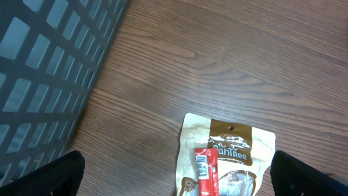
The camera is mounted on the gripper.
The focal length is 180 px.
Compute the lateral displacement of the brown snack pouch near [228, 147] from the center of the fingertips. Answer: 0.083 m to the right.
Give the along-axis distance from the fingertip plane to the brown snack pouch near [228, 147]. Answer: 0.141 m.
